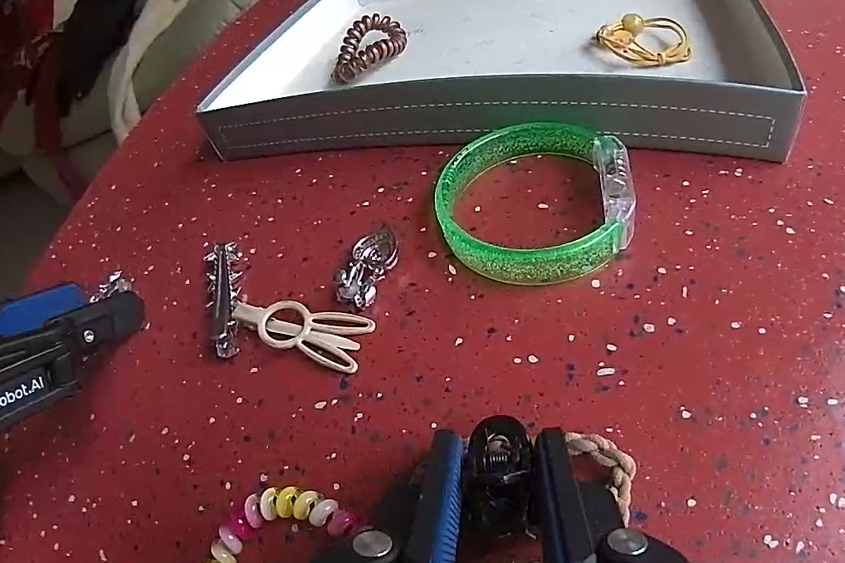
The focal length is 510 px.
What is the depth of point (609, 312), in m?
0.159
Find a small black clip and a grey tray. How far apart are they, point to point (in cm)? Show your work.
Small black clip: pixel (496, 498), depth ≈ 11.3 cm
Grey tray: pixel (500, 26), depth ≈ 27.9 cm
Gap in the image plane ≈ 22.2 cm
Depth gap = 27.9 − 11.3 = 16.6 cm
Total distance = √(gap in the image plane² + depth gap²) = √(22.2² + 16.6²) = 27.7 cm
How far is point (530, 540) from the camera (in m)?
0.122
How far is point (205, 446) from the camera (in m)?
0.153
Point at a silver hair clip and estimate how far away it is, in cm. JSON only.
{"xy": [376, 251], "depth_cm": 18.3}
